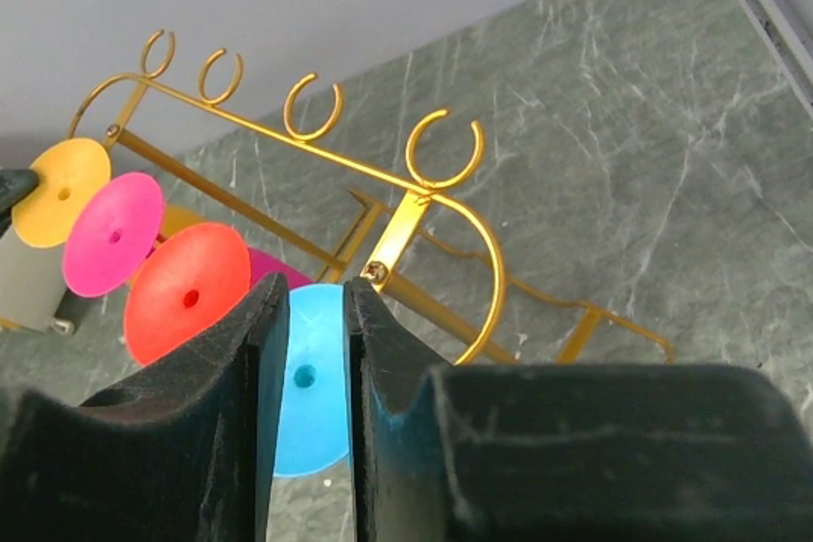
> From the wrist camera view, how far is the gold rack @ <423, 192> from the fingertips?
approximately 4.1 inches
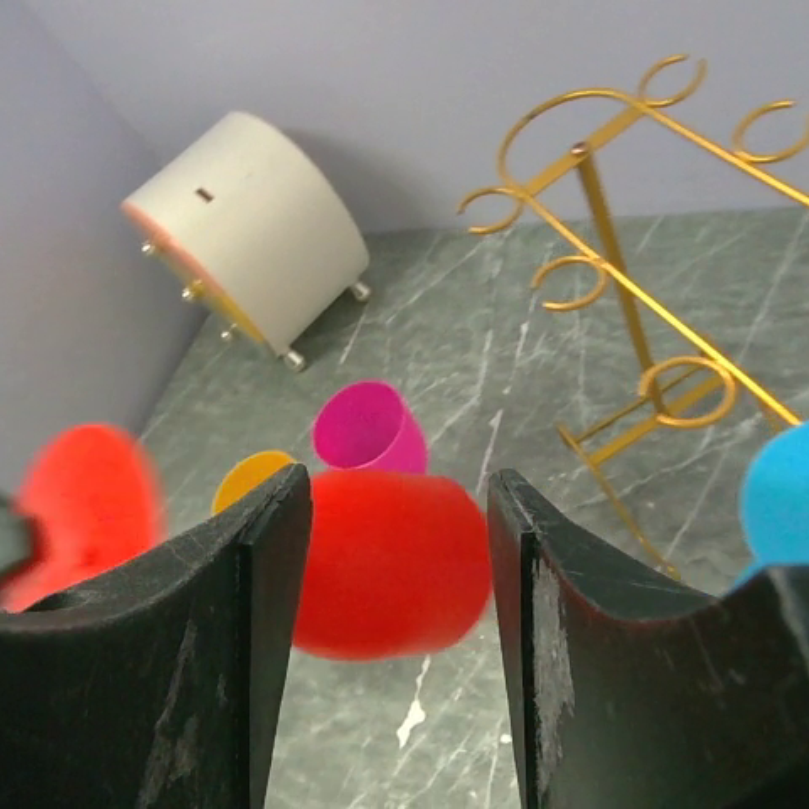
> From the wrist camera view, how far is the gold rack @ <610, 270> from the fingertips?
approximately 7.5 inches
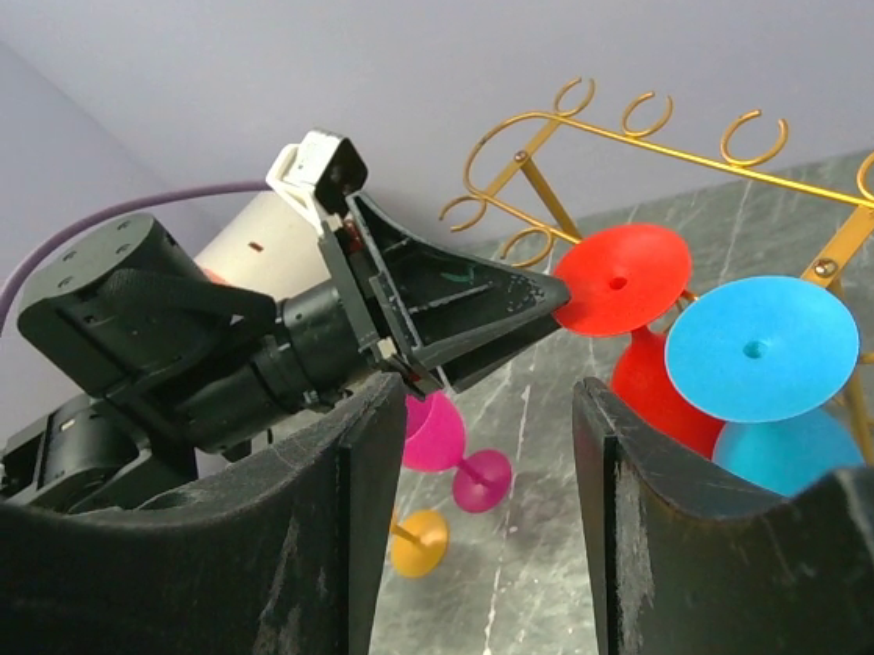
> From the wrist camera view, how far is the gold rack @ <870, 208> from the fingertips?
approximately 8.5 inches
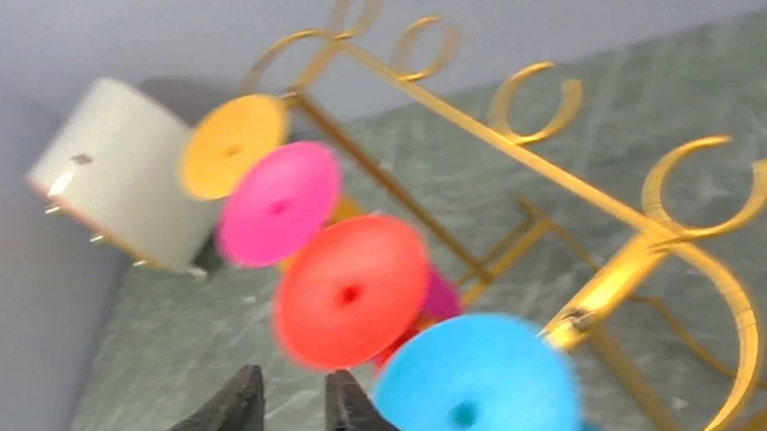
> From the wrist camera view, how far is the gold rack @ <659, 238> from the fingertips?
approximately 5.1 inches
